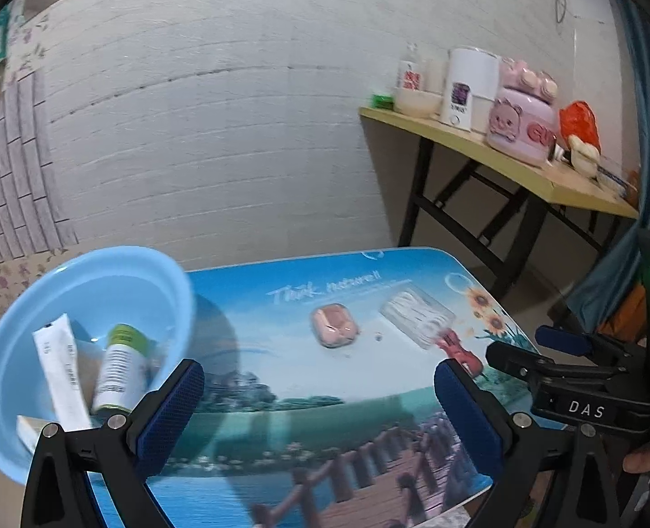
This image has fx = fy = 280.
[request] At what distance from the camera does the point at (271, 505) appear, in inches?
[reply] 5.6 inches.
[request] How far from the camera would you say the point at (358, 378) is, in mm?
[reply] 247 millimetres.
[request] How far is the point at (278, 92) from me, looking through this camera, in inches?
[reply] 24.0 inches.
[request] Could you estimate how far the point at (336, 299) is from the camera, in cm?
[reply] 34.1 centimetres.
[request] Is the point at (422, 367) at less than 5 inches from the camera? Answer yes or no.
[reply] No.
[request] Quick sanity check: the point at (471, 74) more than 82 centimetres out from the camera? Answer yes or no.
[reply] No.
